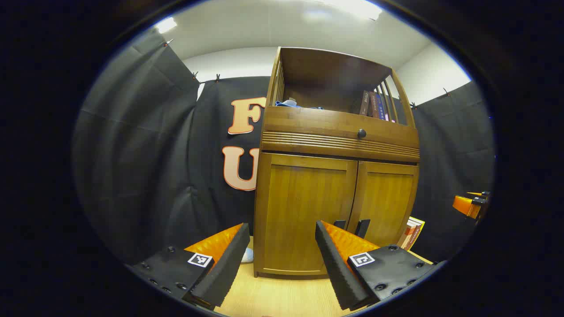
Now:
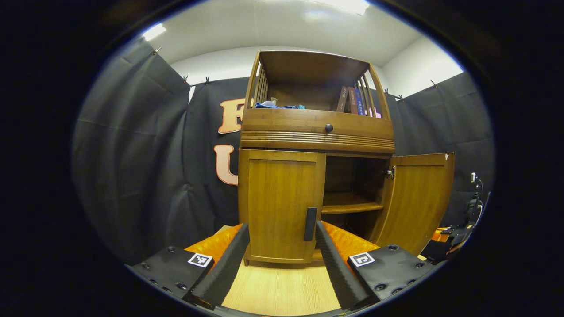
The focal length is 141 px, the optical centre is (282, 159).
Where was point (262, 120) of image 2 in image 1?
[288, 120]
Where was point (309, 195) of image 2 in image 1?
[336, 206]
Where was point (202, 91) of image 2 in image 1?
[212, 89]
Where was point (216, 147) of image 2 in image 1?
[224, 149]
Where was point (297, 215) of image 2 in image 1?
hidden
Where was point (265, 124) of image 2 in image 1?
[292, 124]
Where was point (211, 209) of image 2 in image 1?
[216, 214]
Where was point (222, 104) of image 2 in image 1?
[233, 103]
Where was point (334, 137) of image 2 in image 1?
[366, 144]
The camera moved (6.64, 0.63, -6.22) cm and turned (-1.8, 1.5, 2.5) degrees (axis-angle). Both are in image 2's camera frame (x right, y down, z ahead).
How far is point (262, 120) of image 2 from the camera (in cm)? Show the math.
In image 1: (288, 120)
Lens distortion: too large to triangulate
Depth ≈ 45.1 cm
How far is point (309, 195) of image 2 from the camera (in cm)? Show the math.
In image 1: (336, 206)
Lens distortion: too large to triangulate
Depth ≈ 44.5 cm
